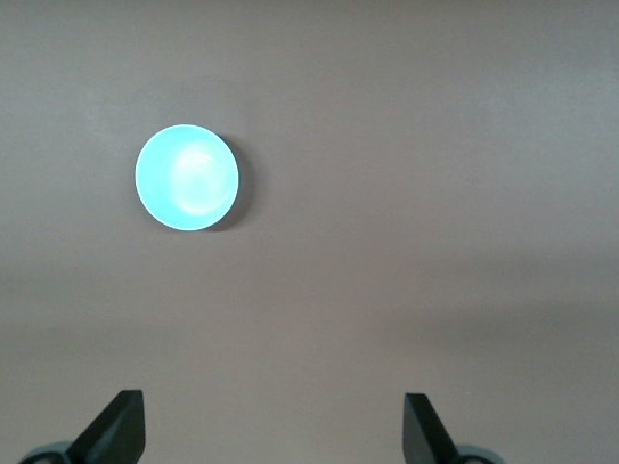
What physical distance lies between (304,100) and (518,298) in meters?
0.357

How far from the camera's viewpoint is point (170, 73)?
1.740ft

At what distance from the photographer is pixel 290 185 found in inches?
21.29

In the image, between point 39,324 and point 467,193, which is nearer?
point 467,193

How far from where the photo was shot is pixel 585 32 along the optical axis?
0.508 meters

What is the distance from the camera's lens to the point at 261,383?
57.2 centimetres

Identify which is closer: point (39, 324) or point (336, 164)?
point (336, 164)

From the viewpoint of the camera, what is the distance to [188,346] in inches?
22.44

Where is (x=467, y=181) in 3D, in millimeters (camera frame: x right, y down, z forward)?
(191, -60, 533)

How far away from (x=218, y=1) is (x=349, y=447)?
1.910ft

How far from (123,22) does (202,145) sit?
0.175m

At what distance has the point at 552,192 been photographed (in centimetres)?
53.1

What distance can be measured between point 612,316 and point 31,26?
0.796 m

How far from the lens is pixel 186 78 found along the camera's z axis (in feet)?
1.740

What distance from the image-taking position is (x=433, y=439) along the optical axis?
0.383ft

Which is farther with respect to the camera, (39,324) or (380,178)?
(39,324)

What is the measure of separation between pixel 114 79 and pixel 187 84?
0.294 ft

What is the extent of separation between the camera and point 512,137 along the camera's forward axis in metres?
0.525

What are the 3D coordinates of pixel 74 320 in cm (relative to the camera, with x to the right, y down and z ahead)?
(-30.9, 11.7, 57.1)

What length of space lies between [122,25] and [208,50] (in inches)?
4.19

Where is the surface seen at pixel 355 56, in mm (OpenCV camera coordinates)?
(53, -206, 521)
